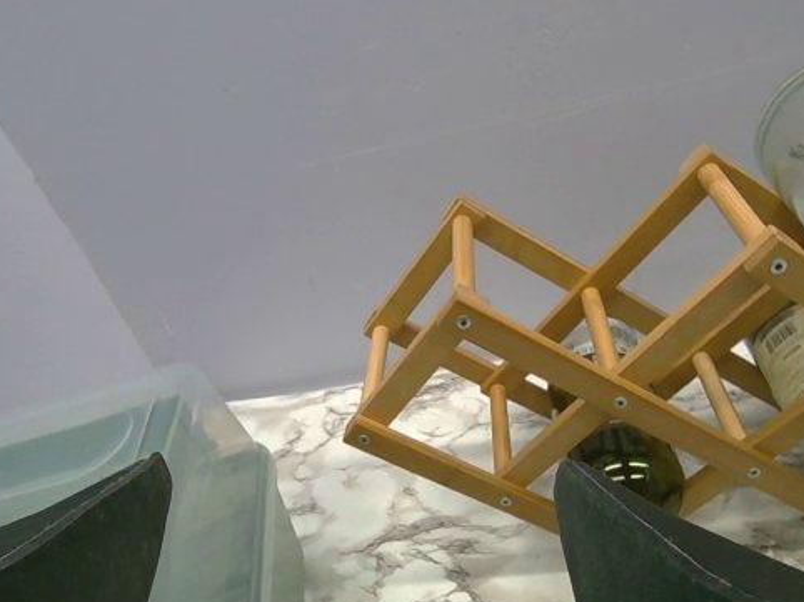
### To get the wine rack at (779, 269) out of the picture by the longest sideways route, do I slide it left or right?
left

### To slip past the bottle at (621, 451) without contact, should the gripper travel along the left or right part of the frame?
left

